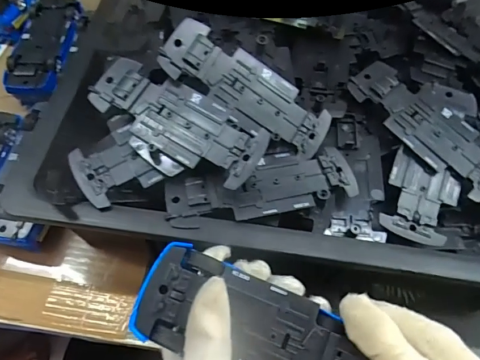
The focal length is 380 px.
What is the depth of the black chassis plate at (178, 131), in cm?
26.0
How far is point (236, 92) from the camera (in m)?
0.269
